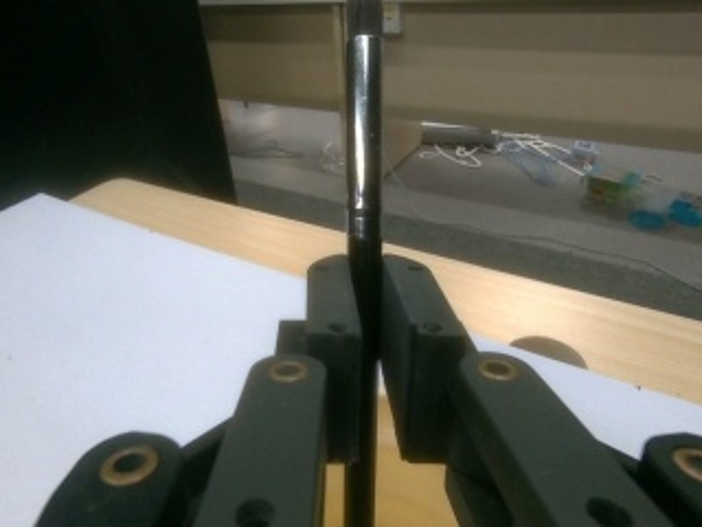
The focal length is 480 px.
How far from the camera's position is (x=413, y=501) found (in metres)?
0.22

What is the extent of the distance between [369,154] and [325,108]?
5.540 ft

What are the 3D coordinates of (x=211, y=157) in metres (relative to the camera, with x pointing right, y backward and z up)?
(-0.406, -1.361, 0.310)

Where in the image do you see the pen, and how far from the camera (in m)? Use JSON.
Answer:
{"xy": [360, 154], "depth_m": 0.086}

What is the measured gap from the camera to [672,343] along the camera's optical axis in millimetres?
316

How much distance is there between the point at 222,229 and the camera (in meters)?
0.47

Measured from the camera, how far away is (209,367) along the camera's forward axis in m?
0.29

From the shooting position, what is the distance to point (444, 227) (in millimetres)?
1662

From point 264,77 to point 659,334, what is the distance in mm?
1670

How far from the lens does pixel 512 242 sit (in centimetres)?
157.5

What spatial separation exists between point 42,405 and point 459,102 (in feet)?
4.72

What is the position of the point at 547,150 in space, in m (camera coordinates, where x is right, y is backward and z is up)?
(0.837, -2.096, 0.484)

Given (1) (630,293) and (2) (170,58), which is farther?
(1) (630,293)

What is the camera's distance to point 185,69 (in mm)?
1210

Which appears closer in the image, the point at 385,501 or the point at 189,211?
the point at 385,501

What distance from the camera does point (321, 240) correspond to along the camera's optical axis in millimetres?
441

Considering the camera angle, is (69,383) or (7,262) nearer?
(69,383)

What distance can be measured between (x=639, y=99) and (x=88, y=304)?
1383 mm
